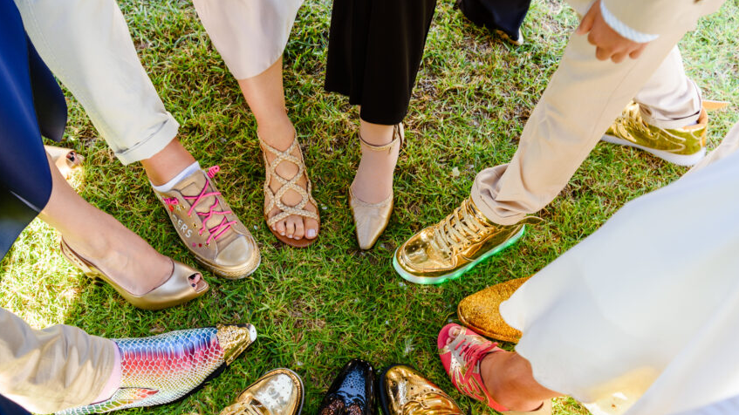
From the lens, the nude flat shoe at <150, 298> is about 78 centimeters away.
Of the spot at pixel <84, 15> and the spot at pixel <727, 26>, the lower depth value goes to the spot at pixel <84, 15>.
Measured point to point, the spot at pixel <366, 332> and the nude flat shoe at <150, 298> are 32 centimeters apart.
